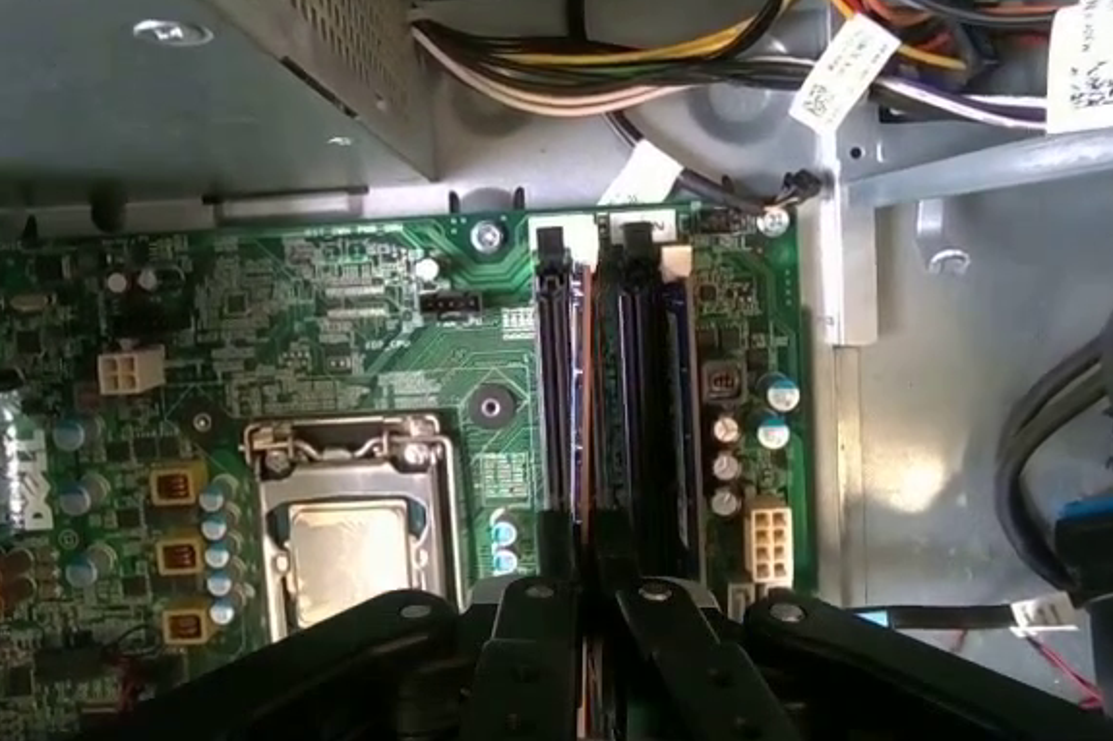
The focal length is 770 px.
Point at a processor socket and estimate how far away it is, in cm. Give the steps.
Pixel: (355, 490)
Opposite edges: (262, 531), (452, 504)
Apparent size = √((452 - 262)² + (531 - 504)²) = 192 px
Real size ≈ 4.9 cm
Distance from the camera = focal length · real size / apparent size = 770 · 4.9 / 192 = 19.7 cm
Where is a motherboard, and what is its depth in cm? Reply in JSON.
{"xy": [182, 445], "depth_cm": 19.8}
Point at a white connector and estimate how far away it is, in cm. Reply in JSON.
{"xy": [126, 372], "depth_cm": 18.7}
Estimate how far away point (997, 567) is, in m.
0.215
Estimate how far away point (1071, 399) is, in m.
0.199
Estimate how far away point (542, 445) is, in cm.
19.3
